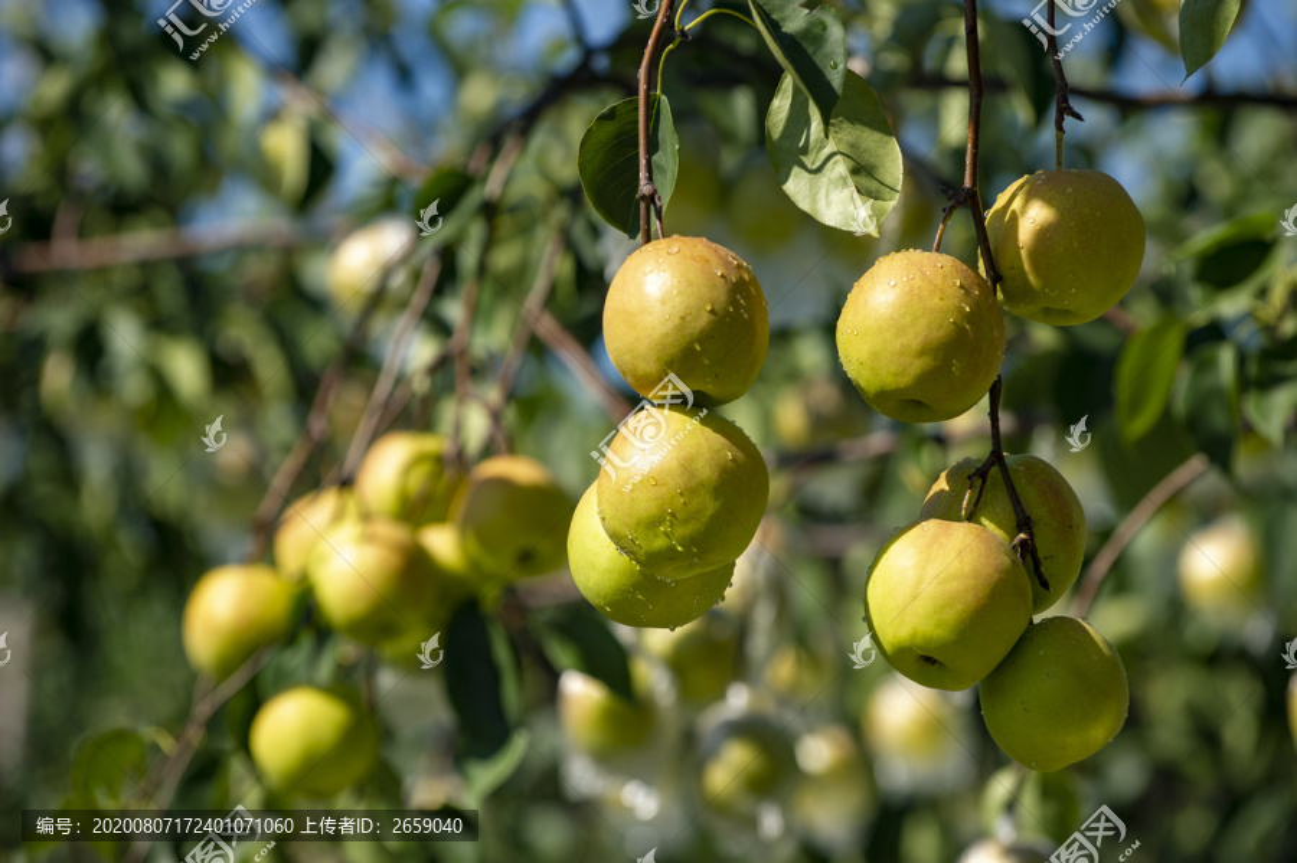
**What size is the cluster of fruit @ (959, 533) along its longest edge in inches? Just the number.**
8.0

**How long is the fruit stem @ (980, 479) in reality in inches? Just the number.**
3.0

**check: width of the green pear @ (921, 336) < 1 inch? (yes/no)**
No.

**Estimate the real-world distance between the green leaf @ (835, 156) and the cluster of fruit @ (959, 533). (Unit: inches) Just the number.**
6.0

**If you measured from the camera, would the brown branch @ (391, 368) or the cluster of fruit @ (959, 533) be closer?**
cluster of fruit

